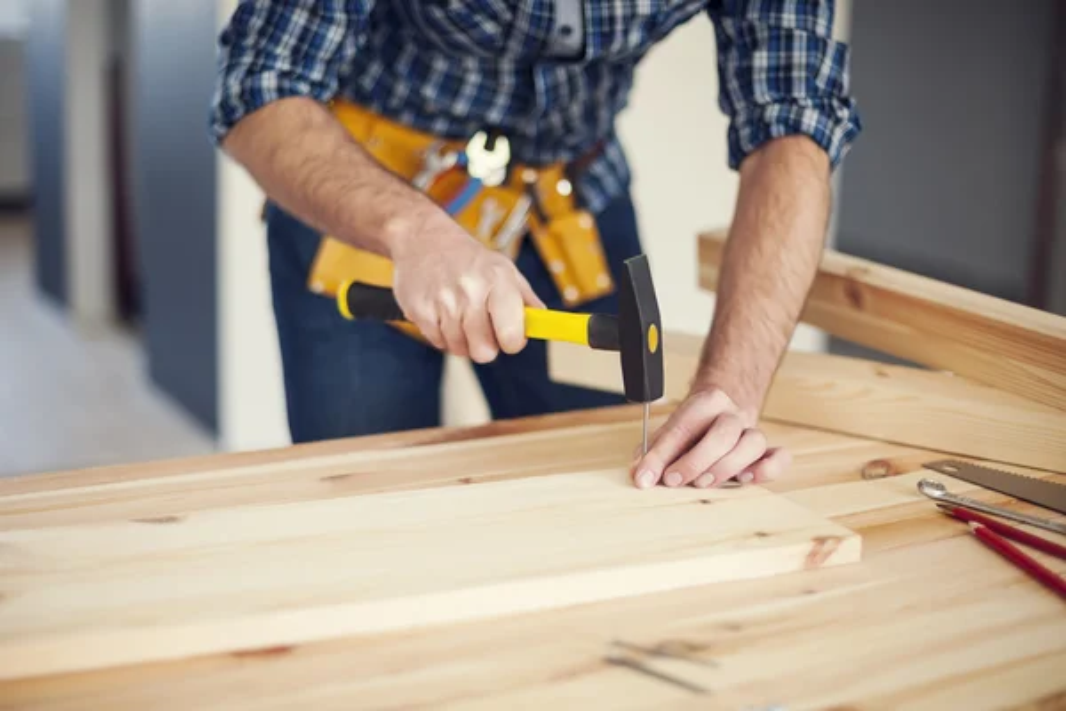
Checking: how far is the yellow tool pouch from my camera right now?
~6.4 ft
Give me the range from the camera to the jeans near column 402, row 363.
~6.4 ft
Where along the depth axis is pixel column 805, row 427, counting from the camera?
~5.5 ft
